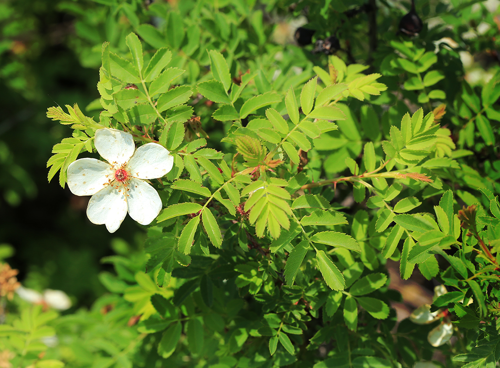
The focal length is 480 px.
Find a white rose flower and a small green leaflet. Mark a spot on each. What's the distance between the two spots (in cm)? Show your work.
White rose flower: at (120, 179), depth ≈ 20.3 cm
Small green leaflet: at (295, 261), depth ≈ 20.5 cm
Offset across the image ≈ 8.2 cm
Depth offset = 20.5 - 20.3 = 0.2 cm
Distance = sqrt(offset across the image^2 + depth offset^2) = sqrt(8.2^2 + 0.2^2) = 8.2 cm
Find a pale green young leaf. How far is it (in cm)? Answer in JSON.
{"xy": [336, 240], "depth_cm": 20.8}
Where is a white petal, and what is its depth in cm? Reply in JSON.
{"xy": [108, 208], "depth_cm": 20.4}
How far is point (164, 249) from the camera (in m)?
0.212
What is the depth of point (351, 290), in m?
0.237
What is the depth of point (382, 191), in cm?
22.3
